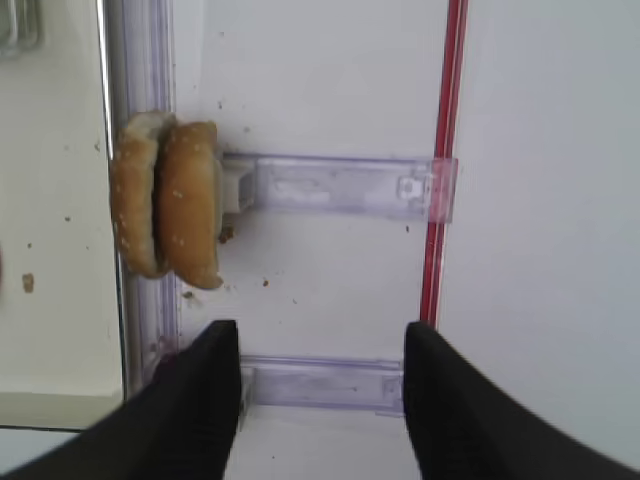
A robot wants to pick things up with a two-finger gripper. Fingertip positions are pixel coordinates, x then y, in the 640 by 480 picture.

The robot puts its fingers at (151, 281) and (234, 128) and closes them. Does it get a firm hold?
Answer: Yes

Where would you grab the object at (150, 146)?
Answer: [[110, 198], [249, 199]]

